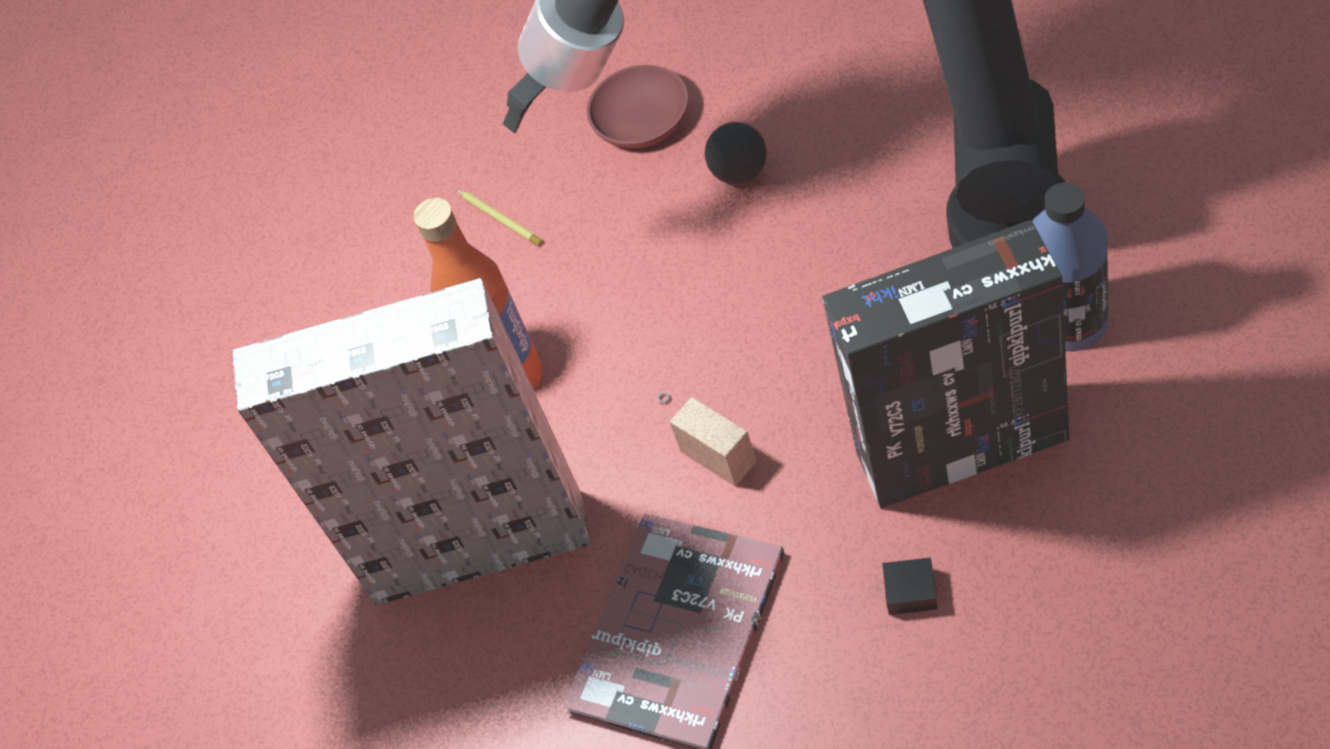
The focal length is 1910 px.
Query: Figure out whether the bottle at (x=1077, y=262) or the surface at (x=782, y=67) is nearer the camera.
Result: bottle at (x=1077, y=262)
Query: Figure out whether the surface at (x=630, y=121) or the surface at (x=1268, y=568) is nearer the camera.
Result: surface at (x=1268, y=568)
Query: Figure out whether the surface at (x=680, y=85) or the surface at (x=538, y=470) is nearer the camera.
Result: surface at (x=538, y=470)
